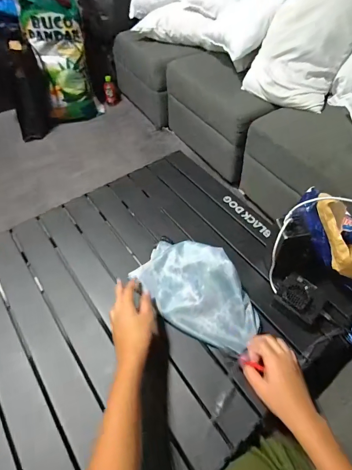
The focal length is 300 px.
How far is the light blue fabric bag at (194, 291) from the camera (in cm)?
54.6
